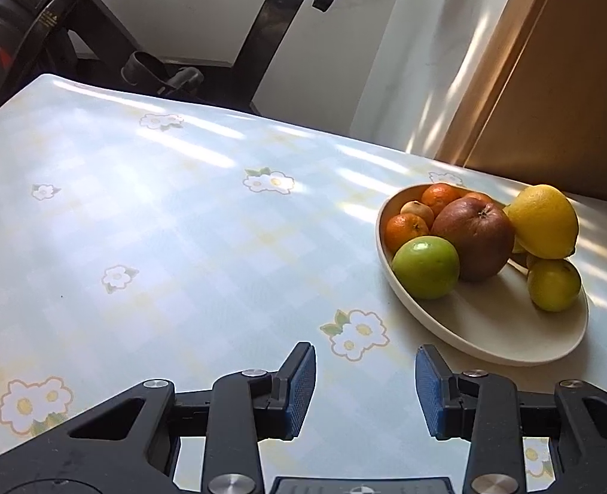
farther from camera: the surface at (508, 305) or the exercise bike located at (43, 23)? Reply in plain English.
The exercise bike located at (43, 23) is deeper.
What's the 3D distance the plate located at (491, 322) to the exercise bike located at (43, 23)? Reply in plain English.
Just about 32.8 inches.
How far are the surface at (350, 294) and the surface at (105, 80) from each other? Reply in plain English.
My estimate is 27.8 inches.
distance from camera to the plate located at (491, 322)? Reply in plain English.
Depth: 12.6 inches.
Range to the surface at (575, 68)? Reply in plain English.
It's 17.4 inches away.
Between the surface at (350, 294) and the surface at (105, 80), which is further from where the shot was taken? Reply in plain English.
The surface at (105, 80), it's more distant.
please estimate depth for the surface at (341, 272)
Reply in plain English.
13.0 inches.
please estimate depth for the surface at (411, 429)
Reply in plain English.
Around 9.8 inches.
